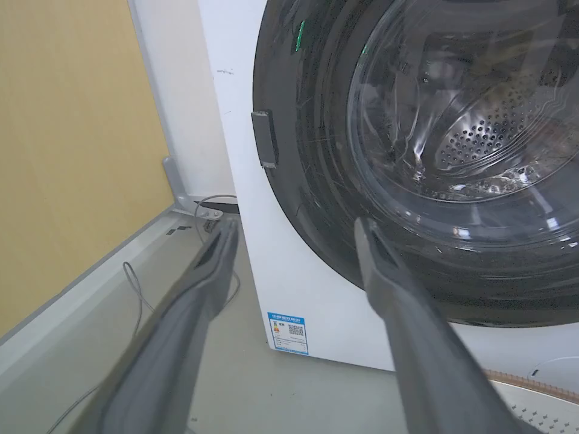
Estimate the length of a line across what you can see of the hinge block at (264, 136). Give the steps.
Actual span ≈ 6.1 cm
Edges: (260, 111), (270, 168)
Apparent span = sqrt((270 - 260)^2 + (168 - 111)^2) = 58 px
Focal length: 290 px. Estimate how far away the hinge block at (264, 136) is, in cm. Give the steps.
Distance from the camera = focal length * actual span / apparent span = 290 * 6.1 / 58 = 30.5 cm
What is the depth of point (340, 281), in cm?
43.7
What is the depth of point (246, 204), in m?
0.408
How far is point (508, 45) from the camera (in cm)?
27.5
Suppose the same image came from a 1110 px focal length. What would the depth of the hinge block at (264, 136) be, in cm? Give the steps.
Distance from the camera = focal length * actual span / apparent span = 1110 * 6.1 / 58 = 116.7 cm
